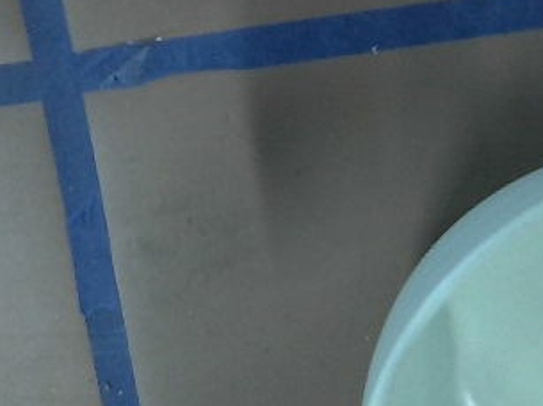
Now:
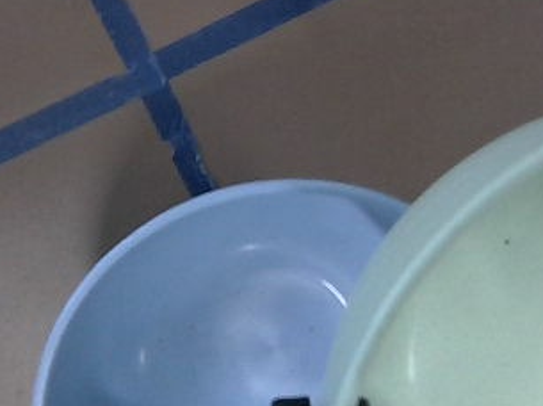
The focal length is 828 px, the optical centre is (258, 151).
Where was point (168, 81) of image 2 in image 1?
out of view
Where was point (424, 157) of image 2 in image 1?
out of view
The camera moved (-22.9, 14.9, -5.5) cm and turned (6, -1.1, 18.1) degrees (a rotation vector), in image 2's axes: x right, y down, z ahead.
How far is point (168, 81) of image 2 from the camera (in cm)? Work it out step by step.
In image 1: out of view, so can't triangulate
Depth by eye ≈ 25.5 cm
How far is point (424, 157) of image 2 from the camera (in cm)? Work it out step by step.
In image 1: out of view, so can't triangulate
Depth by eye ≈ 26.5 cm
